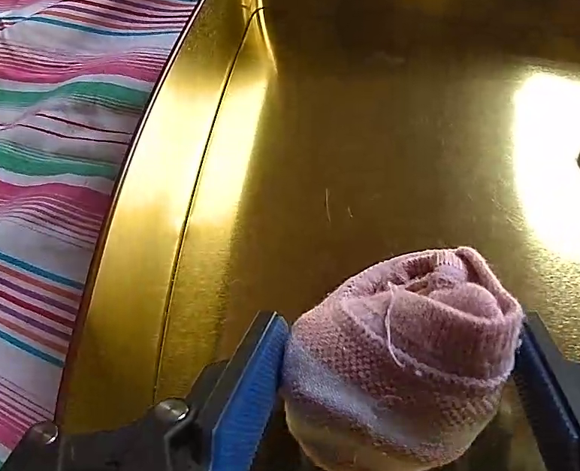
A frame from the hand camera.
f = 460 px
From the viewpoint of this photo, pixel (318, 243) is 6.3 in away.
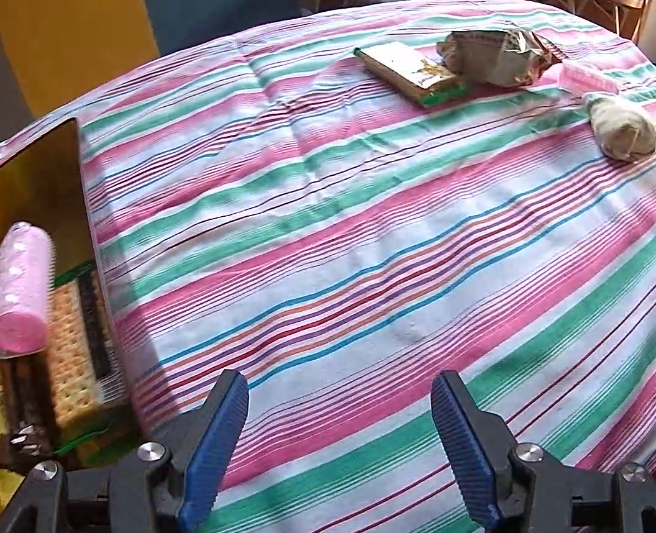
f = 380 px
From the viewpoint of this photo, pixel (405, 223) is 8.4 in away.
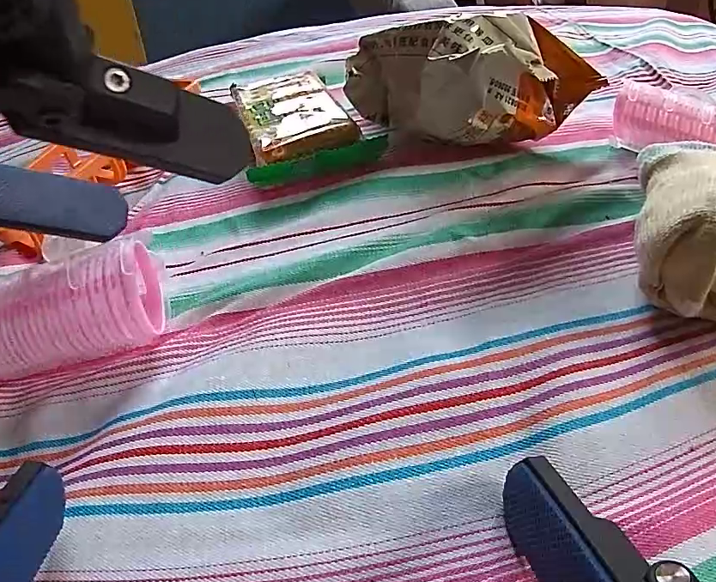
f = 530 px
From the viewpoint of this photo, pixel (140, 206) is 8.9 in away.
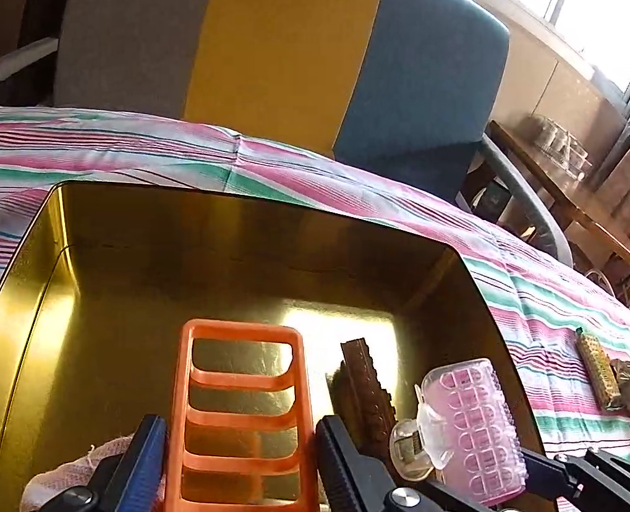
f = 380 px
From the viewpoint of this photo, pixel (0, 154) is 10.5 in away.
